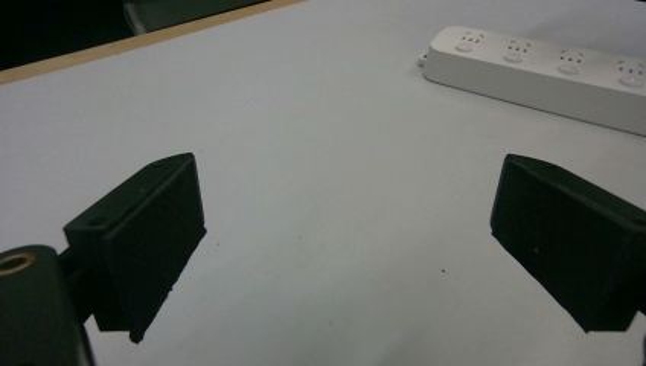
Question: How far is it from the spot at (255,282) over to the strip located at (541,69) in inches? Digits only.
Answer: 11.2

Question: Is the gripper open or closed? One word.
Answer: Open

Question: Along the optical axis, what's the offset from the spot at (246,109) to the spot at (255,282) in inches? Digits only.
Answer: -4.9

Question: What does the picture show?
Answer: A robot gripper's two dark fingers are over a pale tabletop with a white multi-outlet power strip near the top right.

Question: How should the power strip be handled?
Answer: Grip it by the sides of its casing and keep the gripper out of the sockets.

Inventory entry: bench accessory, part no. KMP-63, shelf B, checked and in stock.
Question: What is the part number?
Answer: The part number is KMP-63.

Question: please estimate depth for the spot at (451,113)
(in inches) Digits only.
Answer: 11.4

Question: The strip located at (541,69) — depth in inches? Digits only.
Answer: 10.9

